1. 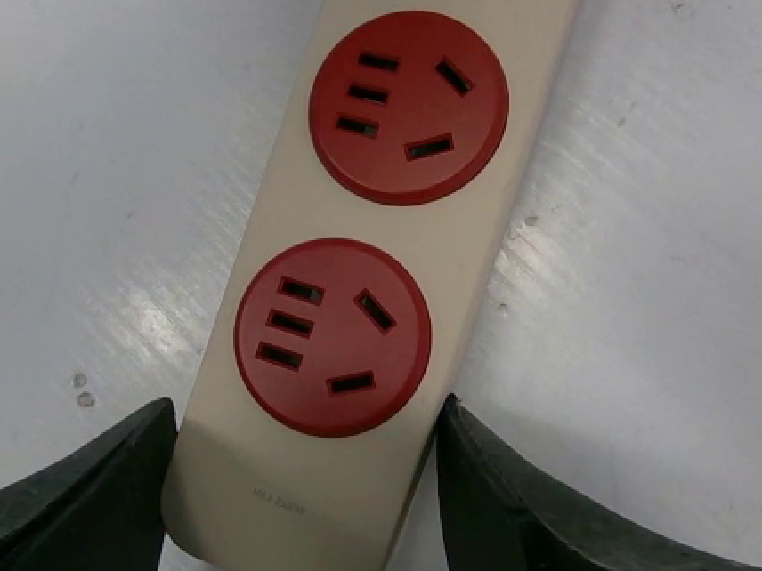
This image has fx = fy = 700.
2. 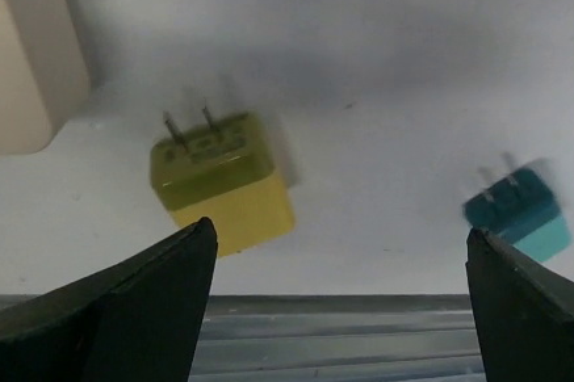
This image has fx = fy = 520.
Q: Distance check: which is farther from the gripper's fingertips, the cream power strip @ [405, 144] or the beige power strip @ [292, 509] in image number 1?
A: the cream power strip
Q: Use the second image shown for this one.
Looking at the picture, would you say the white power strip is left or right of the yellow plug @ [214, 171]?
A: left
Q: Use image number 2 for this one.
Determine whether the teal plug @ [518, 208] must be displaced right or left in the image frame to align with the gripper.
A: left
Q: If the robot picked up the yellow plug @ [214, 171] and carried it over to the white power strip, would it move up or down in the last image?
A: up
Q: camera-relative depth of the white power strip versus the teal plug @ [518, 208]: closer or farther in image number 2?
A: closer
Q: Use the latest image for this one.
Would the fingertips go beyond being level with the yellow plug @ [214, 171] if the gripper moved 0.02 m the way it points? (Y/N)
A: N
